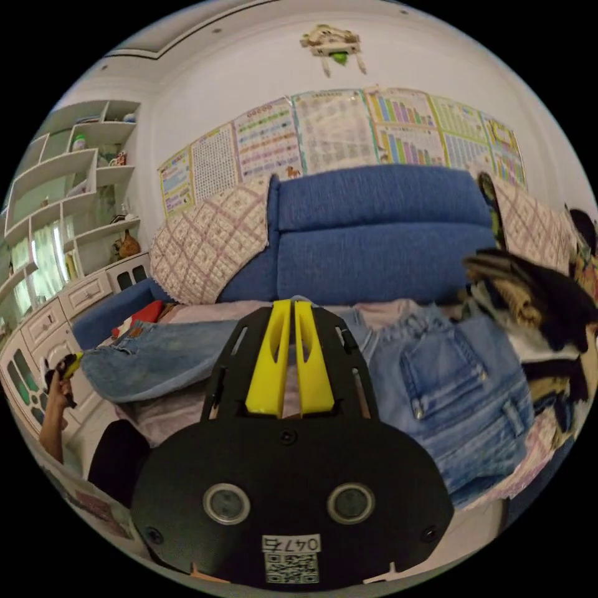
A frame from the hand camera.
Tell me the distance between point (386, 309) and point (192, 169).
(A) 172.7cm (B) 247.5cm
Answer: (A) 172.7cm
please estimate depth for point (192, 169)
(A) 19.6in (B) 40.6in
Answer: (B) 40.6in
